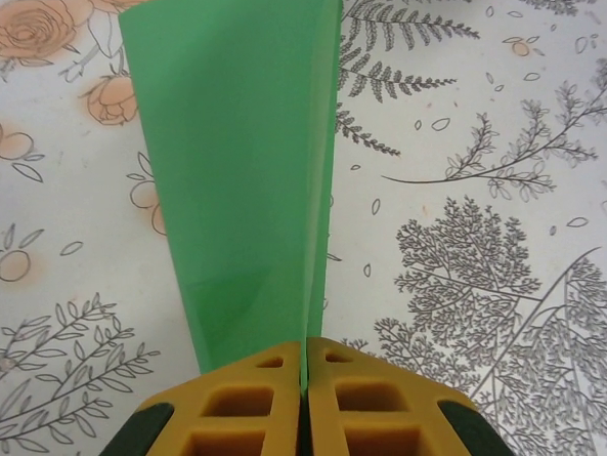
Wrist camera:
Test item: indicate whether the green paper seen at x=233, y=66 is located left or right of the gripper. left
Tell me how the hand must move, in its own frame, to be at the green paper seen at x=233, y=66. left: 2.3 cm, up: 5.8 cm, forward: 7.0 cm
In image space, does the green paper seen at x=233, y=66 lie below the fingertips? no
